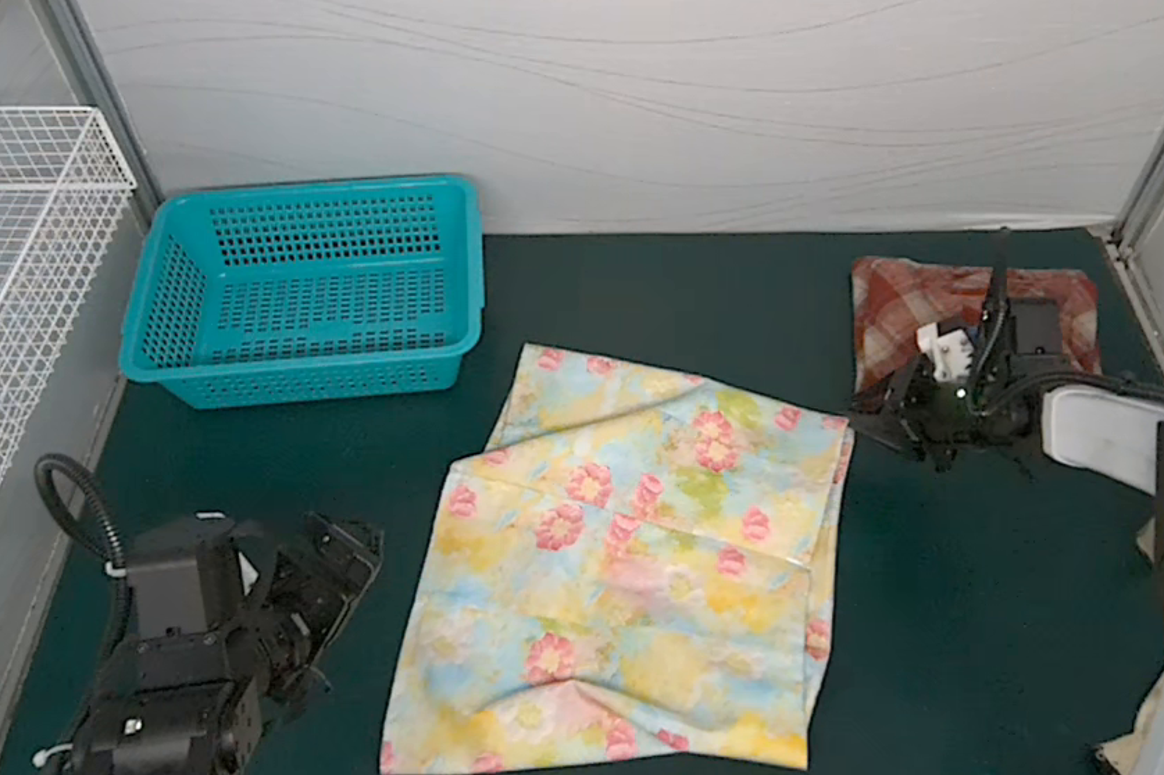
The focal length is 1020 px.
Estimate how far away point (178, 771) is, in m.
0.529
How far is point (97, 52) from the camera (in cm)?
105.9
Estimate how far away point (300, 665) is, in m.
0.681
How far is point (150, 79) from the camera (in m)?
1.089
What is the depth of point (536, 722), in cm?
83.6
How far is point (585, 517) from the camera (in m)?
0.975
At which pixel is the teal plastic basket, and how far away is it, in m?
(361, 289), 1.188 m
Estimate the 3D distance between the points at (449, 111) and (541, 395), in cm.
33.2
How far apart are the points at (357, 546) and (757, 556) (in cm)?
40.4
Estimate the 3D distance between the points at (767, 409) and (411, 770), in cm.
48.4
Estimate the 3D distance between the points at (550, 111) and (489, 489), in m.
0.423
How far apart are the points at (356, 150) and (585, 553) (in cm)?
54.8
